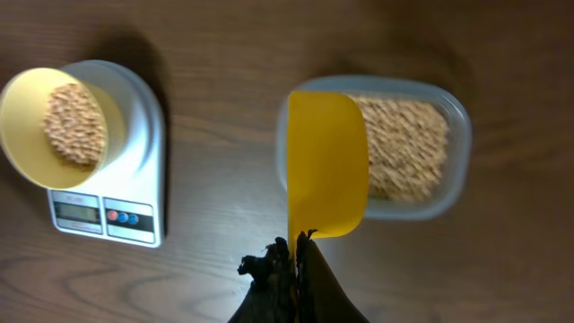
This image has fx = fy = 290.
1. How wide is the yellow scoop at 327,153 where the fingers would close on it?
(A) 3cm
(B) 6cm
(A)
2. In three-dimensional space, how far apart are the yellow scoop at 327,153 and the white kitchen scale at 110,209?
(A) 14cm
(B) 22cm
(C) 35cm
(C)
3. So which is further, the bowl at 379,86 or the white kitchen scale at 110,209?
(A) the bowl
(B) the white kitchen scale
(B)
4. How long do you think the yellow scoop at 327,153 is?
(A) 12cm
(B) 17cm
(C) 6cm
(D) 8cm
(C)
5. Estimate the camera's range to the yellow scoop at 327,153.
(A) 11cm
(B) 6cm
(A)
